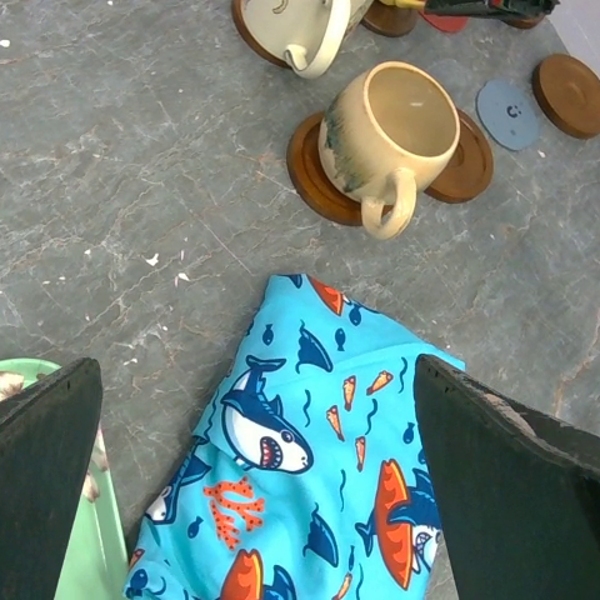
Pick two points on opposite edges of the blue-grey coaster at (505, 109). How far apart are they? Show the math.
Real size ≈ 8.1 cm
Edge pixels: (491, 82), (523, 147)
Size in pixels = √((523 - 491)² + (147 - 82)²) = 72 px
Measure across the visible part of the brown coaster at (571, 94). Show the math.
Real size ≈ 10.6 cm
Edge pixels: (546, 58), (598, 133)
Size in pixels = √((598 - 546)² + (133 - 58)²) = 91 px
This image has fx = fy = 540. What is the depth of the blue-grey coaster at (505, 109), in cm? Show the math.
Depth = focal length · real size / size in pixels = 540 · 8.1 / 72 = 60.8 cm
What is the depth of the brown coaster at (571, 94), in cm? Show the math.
Depth = focal length · real size / size in pixels = 540 · 10.6 / 91 = 62.9 cm
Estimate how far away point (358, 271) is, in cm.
45.6
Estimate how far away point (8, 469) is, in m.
0.093
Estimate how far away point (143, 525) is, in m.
0.331
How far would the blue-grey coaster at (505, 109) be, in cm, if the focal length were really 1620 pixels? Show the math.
Depth = focal length · real size / size in pixels = 1620 · 8.1 / 72 = 182.2 cm
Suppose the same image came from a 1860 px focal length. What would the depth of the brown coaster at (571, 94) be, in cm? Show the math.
Depth = focal length · real size / size in pixels = 1860 · 10.6 / 91 = 216.7 cm
